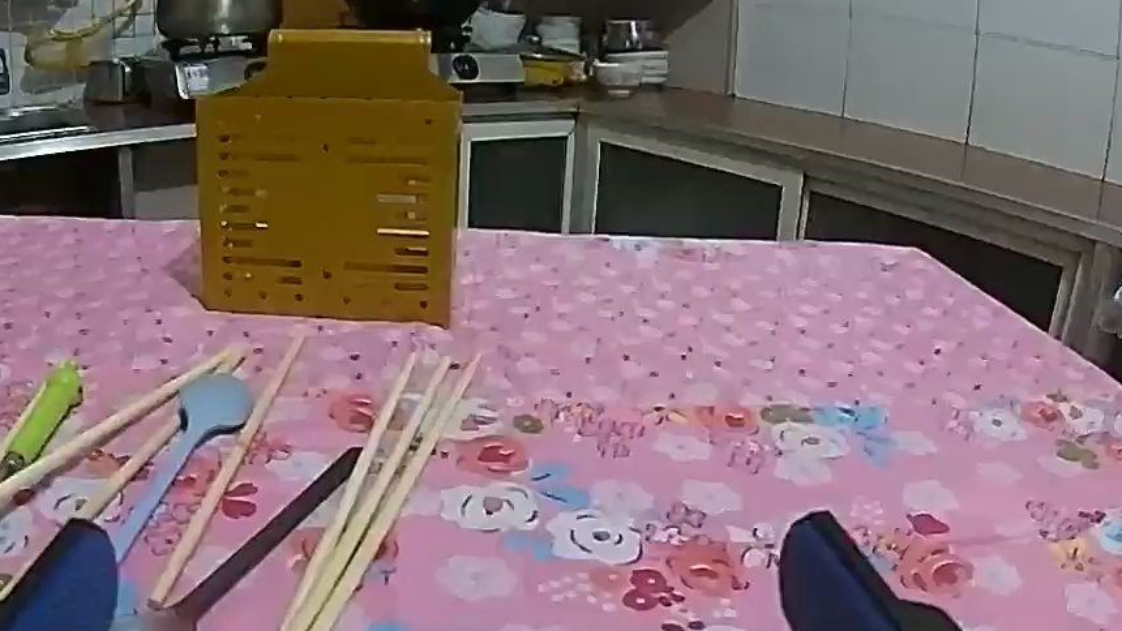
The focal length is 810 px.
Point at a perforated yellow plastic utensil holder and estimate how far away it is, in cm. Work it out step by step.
Position in the image: (328, 159)
Endpoints: (197, 172), (458, 178)
Size in the image = sqrt((458 - 197)^2 + (178 - 172)^2) = 261 px
Actual size ≈ 15.2 cm
Depth = focal length * actual size / size in the image = 810 * 15.2 / 261 = 47.2 cm
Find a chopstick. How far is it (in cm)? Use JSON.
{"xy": [197, 524], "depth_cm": 27.0}
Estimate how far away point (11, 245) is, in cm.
57.5
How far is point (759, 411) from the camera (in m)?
0.367
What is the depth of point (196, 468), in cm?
31.2
